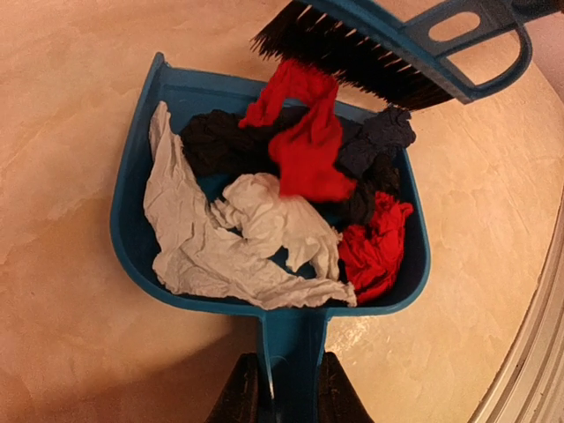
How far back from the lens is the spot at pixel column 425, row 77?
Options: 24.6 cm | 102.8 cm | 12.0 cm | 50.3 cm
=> 12.0 cm
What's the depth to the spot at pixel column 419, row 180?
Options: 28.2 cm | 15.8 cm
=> 15.8 cm
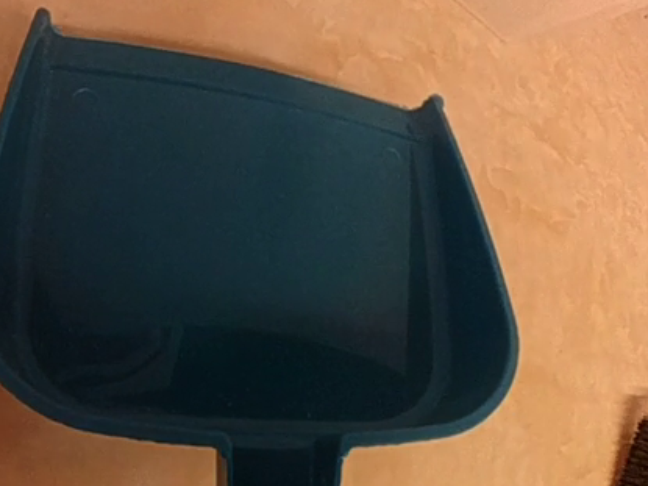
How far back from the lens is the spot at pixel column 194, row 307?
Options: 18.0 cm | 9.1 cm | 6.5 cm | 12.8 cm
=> 12.8 cm
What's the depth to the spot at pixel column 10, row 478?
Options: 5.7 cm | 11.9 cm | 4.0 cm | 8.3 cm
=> 11.9 cm
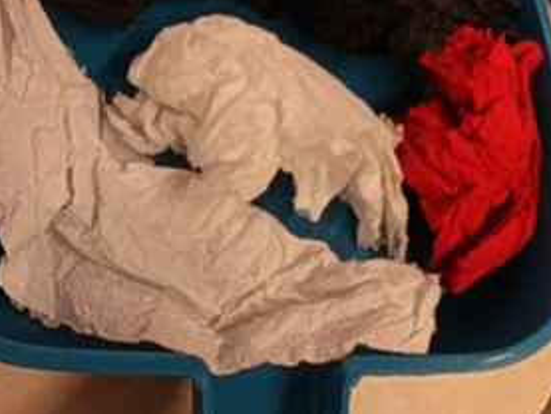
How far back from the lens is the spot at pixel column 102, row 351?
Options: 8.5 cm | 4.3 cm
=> 8.5 cm
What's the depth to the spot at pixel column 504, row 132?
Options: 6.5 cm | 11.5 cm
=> 11.5 cm
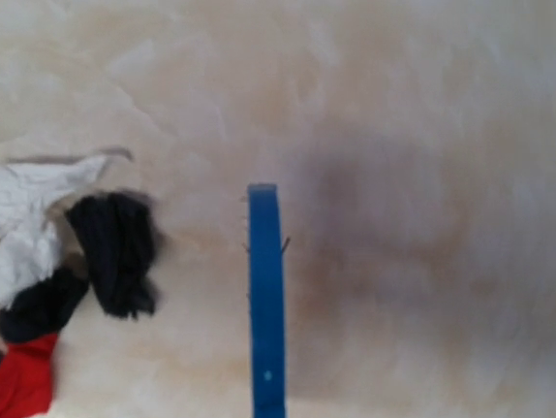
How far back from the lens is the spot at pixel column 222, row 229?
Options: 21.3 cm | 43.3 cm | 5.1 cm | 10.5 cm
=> 21.3 cm
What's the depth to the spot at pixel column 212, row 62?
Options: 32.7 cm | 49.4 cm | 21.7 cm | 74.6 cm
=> 21.7 cm
